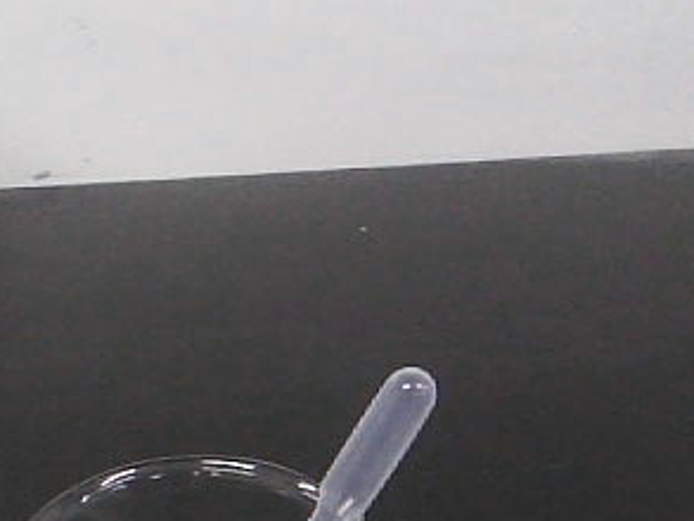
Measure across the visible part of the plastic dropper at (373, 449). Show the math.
True span ≈ 1.2 cm
Edge pixels: (351, 435), (399, 466)
Span in pixels = √((399 − 351)² + (466 − 435)²) = 57 px
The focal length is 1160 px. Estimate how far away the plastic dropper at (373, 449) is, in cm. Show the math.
Depth = focal length × true span ÷ span in pixels = 1160 × 1.2 ÷ 57 = 24.4 cm
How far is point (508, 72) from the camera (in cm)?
81.0
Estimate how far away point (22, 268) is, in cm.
68.9
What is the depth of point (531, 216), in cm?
71.2
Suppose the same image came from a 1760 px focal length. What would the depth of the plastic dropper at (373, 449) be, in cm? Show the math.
Depth = focal length × true span ÷ span in pixels = 1760 × 1.2 ÷ 57 = 37.1 cm
